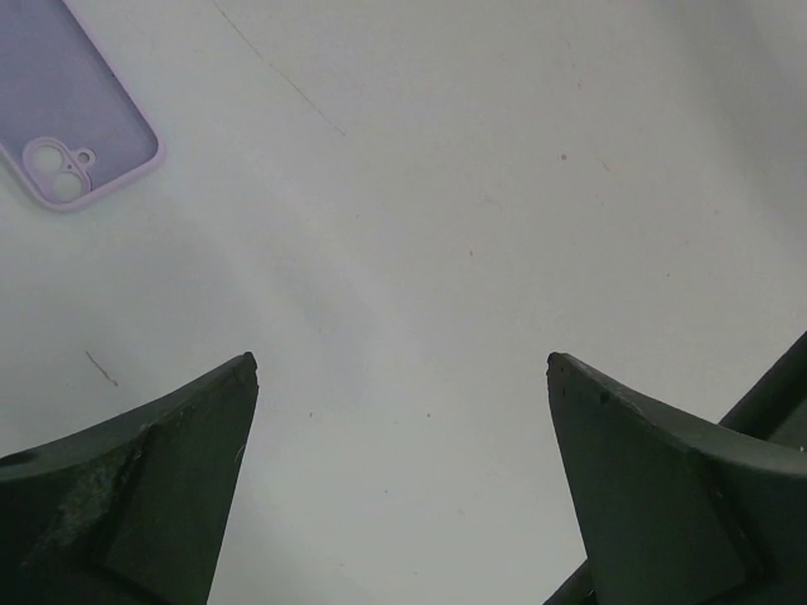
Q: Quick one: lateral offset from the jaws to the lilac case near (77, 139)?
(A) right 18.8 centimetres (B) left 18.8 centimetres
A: B
